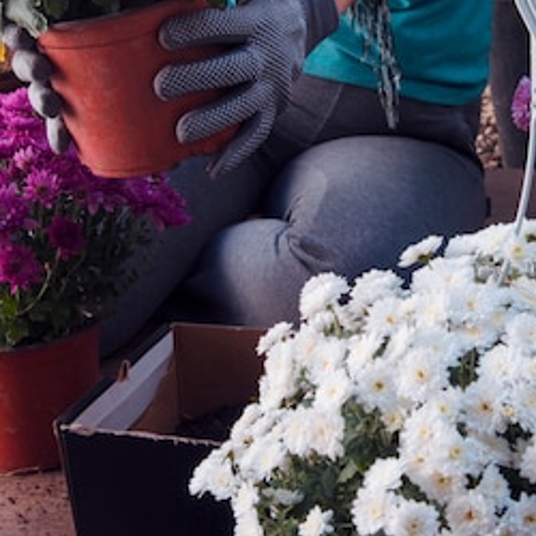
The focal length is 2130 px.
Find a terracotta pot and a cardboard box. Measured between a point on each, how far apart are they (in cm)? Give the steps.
Terracotta pot: at (125, 91), depth ≈ 150.7 cm
Cardboard box: at (153, 451), depth ≈ 151.2 cm
Difference across the image ≈ 25.6 cm
Depth difference = 151.2 − 150.7 = 0.5 cm
Distance = √(difference across the image² + depth difference²) = √(25.6² + 0.5²) = 25.6 cm
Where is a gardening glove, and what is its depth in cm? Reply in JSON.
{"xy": [251, 54], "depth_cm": 151.6}
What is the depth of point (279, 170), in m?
2.099
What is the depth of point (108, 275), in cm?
173.4
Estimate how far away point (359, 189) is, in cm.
194.1
